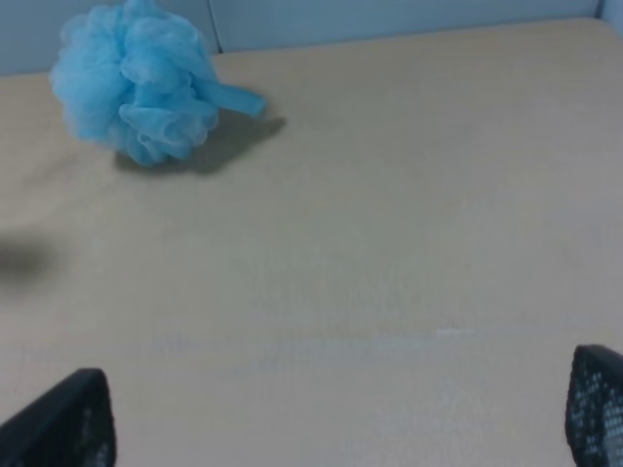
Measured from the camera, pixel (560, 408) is thirty-seven centimetres away.
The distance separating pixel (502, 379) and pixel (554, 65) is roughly forty centimetres.
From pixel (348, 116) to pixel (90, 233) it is twenty-seven centimetres.
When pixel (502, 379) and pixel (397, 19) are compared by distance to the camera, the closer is pixel (502, 379).
